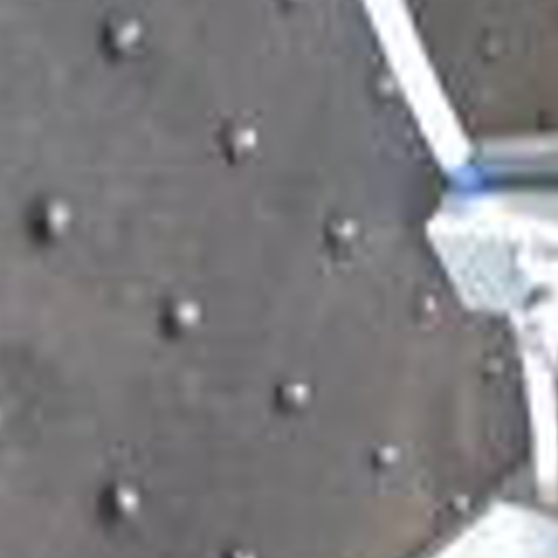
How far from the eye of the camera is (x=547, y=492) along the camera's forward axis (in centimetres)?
15.6

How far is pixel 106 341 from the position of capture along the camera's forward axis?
0.111 m

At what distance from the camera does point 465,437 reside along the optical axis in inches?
6.14

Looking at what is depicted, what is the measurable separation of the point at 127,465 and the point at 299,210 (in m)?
0.046

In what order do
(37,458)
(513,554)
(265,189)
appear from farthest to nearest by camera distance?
(513,554), (265,189), (37,458)

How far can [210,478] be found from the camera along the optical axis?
121 mm

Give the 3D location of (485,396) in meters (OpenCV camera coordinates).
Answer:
(0.047, 0.020, 0.160)

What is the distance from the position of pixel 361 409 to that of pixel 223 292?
0.035m

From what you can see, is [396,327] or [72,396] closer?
[72,396]

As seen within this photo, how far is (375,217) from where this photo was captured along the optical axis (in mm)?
141

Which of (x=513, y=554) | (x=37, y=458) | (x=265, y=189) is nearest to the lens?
(x=37, y=458)

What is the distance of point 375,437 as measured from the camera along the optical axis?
5.57 inches

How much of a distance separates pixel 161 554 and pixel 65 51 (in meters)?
0.063

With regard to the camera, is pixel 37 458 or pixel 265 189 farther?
pixel 265 189

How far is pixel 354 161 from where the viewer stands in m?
0.138

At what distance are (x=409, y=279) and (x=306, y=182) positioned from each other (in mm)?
29

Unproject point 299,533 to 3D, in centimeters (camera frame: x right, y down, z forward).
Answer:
(0.4, 3.6, 13.2)

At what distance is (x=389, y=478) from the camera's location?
0.471ft

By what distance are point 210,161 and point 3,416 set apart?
4.6 cm

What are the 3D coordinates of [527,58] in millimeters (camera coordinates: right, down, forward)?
(61, -40, 168)

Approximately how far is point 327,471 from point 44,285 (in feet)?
0.195

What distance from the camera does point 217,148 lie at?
12.1cm

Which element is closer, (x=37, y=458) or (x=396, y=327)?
(x=37, y=458)
